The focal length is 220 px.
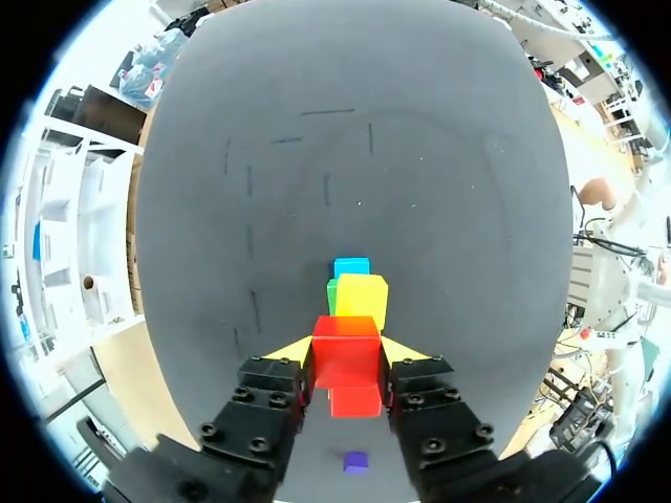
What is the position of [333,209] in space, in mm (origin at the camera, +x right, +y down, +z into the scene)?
(-11, -46, 213)

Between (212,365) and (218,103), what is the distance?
350 millimetres

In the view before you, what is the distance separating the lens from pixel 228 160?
0.210 metres

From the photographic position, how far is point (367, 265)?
0.622 feet

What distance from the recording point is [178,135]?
206mm

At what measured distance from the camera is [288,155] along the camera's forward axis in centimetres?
20.9

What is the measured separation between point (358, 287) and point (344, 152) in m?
0.147

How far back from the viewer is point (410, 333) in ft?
0.730

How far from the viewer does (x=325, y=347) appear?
0.320ft

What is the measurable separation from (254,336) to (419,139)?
286mm

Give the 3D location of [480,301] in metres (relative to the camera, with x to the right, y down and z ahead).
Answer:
(0.157, 0.053, 0.218)

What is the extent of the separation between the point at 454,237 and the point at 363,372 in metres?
0.175

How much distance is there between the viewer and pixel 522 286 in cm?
21.6

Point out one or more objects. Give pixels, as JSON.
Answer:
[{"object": "purple cube", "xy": [356, 461]}]

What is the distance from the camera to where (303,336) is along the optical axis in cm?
22.5

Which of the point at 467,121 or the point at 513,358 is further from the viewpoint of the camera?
the point at 513,358
